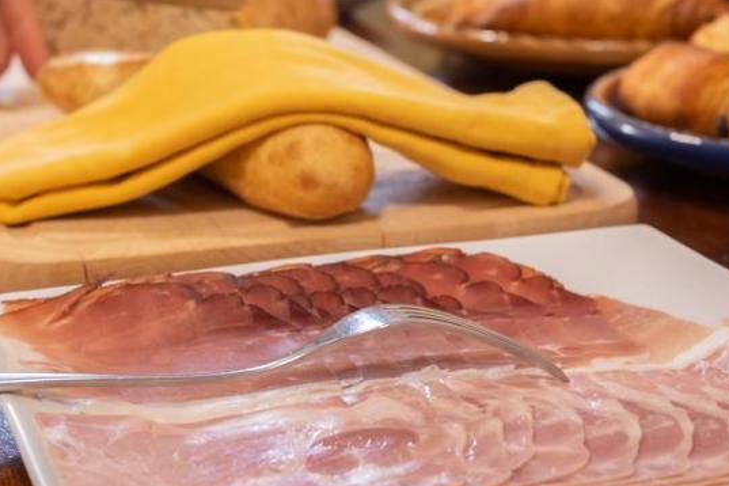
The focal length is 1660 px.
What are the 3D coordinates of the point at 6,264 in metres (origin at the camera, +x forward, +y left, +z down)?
(0.86, 0.19, 0.01)

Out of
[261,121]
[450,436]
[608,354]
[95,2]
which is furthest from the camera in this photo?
[95,2]

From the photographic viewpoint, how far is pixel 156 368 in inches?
27.2

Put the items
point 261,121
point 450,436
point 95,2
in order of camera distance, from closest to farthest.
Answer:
1. point 450,436
2. point 261,121
3. point 95,2

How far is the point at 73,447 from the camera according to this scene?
62cm

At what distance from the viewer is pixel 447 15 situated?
1.41 meters

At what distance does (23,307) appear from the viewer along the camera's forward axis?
0.78m

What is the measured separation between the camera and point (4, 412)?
2.13ft

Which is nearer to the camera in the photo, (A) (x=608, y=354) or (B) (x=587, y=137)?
(A) (x=608, y=354)

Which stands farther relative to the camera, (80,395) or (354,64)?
(354,64)

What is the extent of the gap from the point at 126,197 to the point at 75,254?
68 mm

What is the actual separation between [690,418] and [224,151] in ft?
1.24

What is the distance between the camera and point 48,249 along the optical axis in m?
0.89

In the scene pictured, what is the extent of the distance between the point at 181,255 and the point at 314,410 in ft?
0.88

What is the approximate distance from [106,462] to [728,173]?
523 millimetres

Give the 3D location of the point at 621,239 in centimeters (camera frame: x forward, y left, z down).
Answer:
(90, -14, 0)

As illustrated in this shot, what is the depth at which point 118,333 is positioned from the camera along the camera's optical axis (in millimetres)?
732

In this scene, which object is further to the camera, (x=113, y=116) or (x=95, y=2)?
(x=95, y=2)

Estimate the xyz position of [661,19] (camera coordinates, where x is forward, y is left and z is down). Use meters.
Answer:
(1.29, -0.23, -0.17)

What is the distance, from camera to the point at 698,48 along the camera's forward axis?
43.5 inches

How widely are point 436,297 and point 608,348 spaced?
3.4 inches

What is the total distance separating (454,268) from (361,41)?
711mm

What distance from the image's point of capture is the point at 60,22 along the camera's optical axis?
4.39 feet
